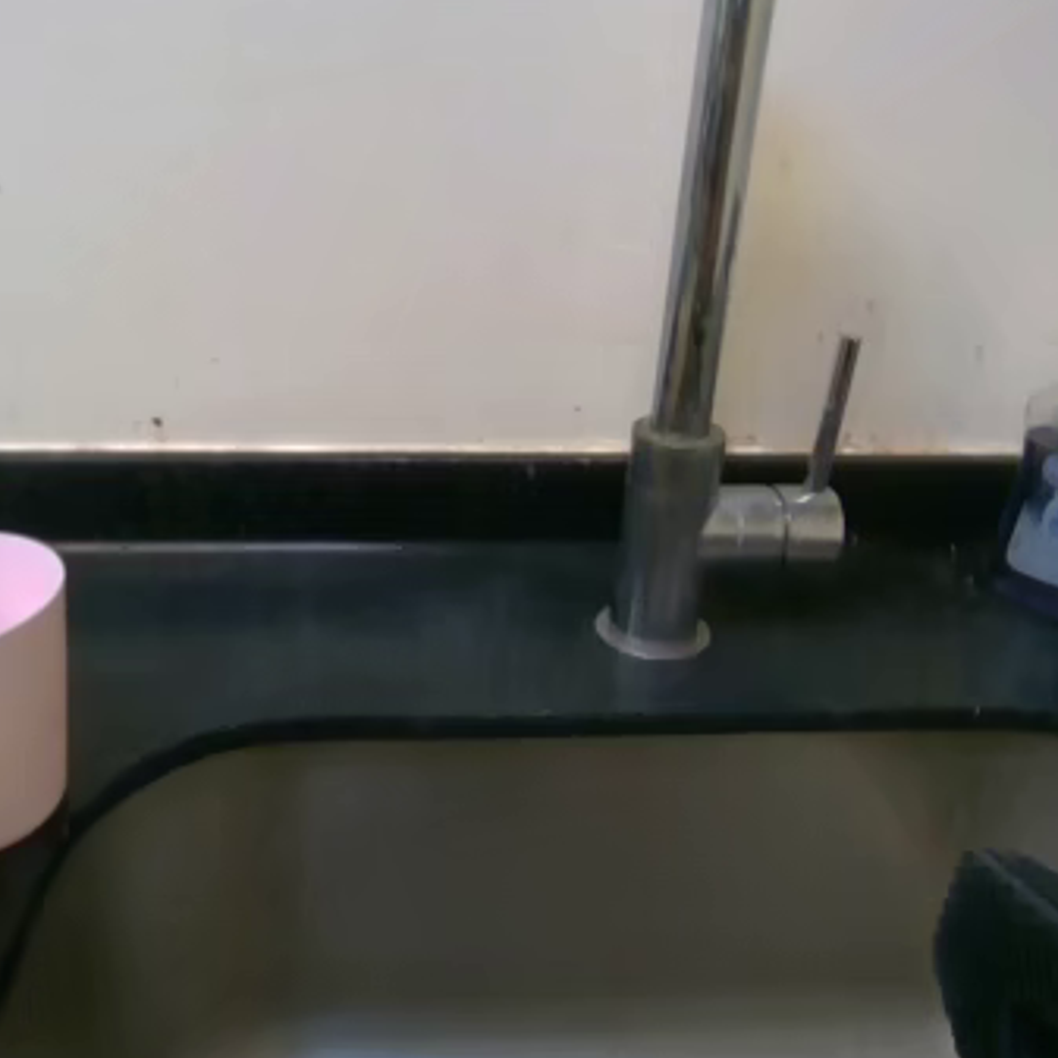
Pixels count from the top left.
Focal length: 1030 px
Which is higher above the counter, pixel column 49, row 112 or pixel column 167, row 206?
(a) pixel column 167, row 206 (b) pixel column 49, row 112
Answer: b
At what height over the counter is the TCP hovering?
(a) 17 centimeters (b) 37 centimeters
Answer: a
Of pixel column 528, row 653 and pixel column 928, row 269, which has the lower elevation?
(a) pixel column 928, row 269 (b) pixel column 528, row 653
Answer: b
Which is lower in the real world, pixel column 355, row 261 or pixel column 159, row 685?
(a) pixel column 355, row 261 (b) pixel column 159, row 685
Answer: b
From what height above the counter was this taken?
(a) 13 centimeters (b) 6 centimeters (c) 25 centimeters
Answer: c
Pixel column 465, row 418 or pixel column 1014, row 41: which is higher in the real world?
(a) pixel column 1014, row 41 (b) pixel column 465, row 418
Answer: a
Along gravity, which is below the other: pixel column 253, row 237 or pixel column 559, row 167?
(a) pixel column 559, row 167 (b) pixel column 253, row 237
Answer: b
